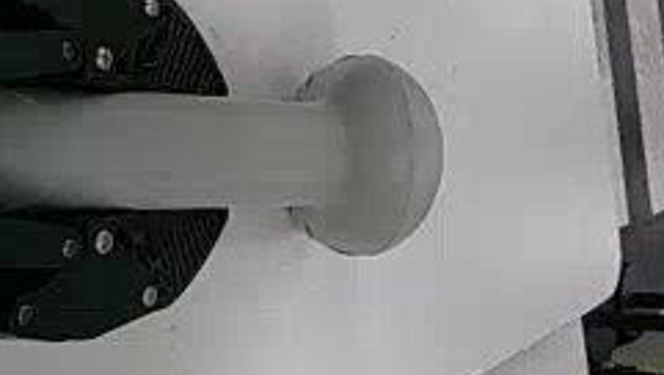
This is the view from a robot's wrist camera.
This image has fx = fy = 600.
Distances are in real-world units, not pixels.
What's the length of the vector from pixel <417, 282> to pixel <425, 227>? Reply in plain English.
=> My estimate is 1.1 in.
Camera-to-pixel <81, 373> range? Reply in plain English.
=> Roughly 7.6 in from the viewpoint.
For this image, is the camera closer to pixel <425, 227> or not, when compared with pixel <651, 28>? Yes or no?
=> yes
What's the depth of pixel <648, 202> in this frame? Reply in plain English.
=> It's 107.3 in away.
Does pixel <635, 191> fall at a range of less than 50 in from the camera? Yes or no?
=> no
How much farther from the viewer is pixel <417, 282> than pixel <133, 326>? Reply in plain English.
=> About 3.8 in further away.
Pixel <635, 191> is how far from pixel <81, 373>? Reply in plain English.
=> The distance is about 111.7 in.
